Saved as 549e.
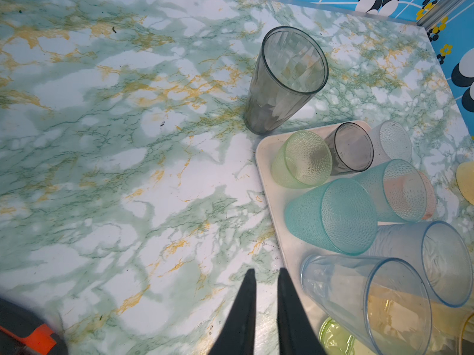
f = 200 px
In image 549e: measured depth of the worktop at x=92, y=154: 0.284 meters
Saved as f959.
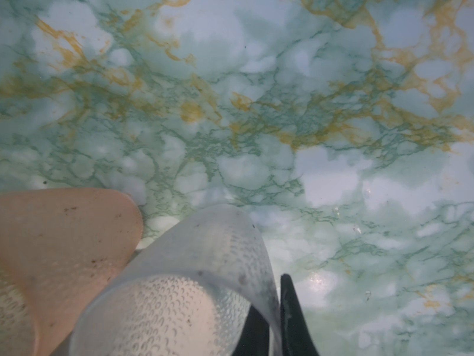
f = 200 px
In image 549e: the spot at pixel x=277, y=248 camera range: 0.305 meters
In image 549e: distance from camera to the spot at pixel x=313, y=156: 0.252 meters
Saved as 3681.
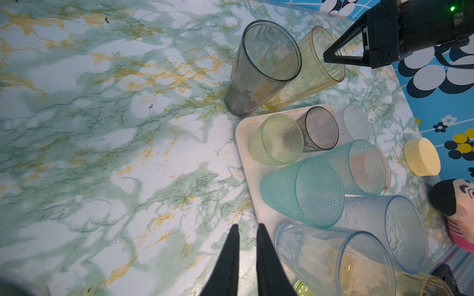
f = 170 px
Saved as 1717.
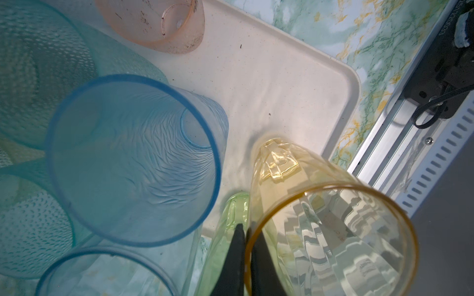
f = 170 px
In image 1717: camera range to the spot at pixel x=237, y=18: 0.190 meters
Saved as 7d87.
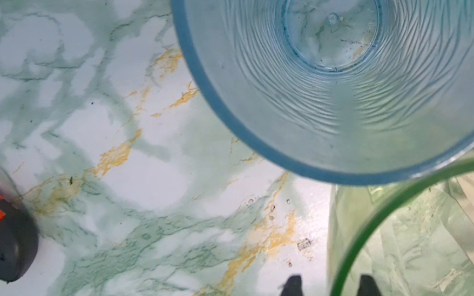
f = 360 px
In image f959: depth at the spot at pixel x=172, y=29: 0.134 meters
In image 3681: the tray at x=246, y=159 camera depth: 0.301 meters
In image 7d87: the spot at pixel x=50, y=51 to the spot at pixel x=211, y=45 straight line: 0.185 meters
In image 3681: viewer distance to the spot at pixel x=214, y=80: 0.323 meters
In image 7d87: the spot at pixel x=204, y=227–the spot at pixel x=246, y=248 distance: 0.029 meters
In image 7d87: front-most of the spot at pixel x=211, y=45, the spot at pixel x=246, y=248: the spot at pixel x=211, y=45
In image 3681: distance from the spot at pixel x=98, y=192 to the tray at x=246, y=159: 0.215 meters
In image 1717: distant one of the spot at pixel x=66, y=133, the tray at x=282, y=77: the tray at x=282, y=77
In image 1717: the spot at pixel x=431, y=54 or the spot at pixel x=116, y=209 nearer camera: the spot at pixel x=116, y=209
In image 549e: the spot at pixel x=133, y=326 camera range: 0.258 meters
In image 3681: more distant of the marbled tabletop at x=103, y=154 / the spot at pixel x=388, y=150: the spot at pixel x=388, y=150
